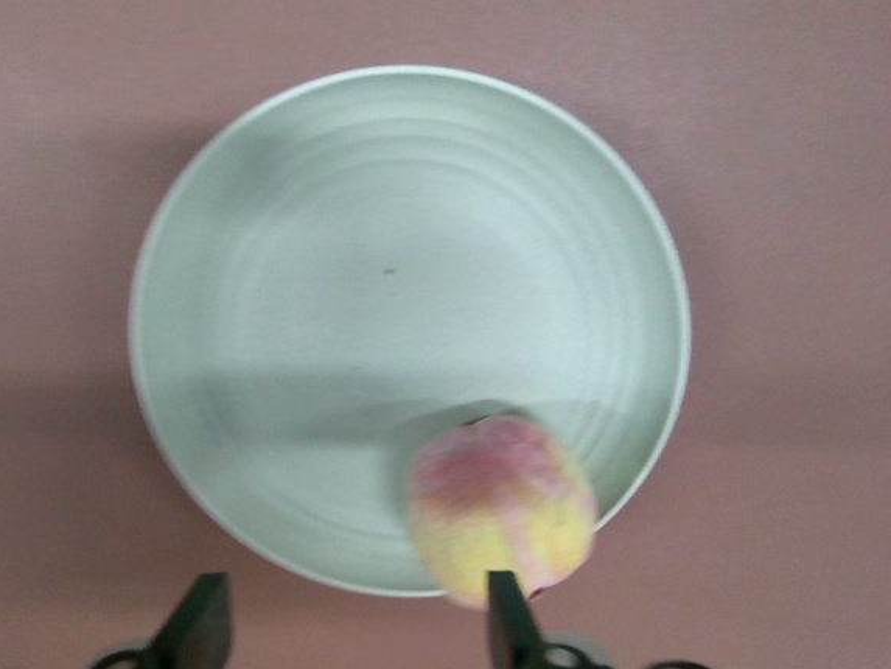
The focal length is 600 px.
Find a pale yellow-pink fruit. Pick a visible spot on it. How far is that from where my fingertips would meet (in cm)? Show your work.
Where the fingertips would meet: at (357, 595), depth: about 16.4 cm
Pale yellow-pink fruit: at (503, 504), depth: about 21.9 cm
Ahead = object depth - fingertip depth = 21.9 - 16.4 = 5.5 cm
Right of the fingertips: about 4.9 cm
Down from the fingertips: about -1.3 cm
Total distance = sqrt(ahead^2 + right^2 + down^2) = sqrt(5.5^2 + 4.9^2 + (-1.3)^2) = 7.5 cm
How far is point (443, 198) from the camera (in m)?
0.242
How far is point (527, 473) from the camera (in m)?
0.223
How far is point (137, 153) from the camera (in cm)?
24.6
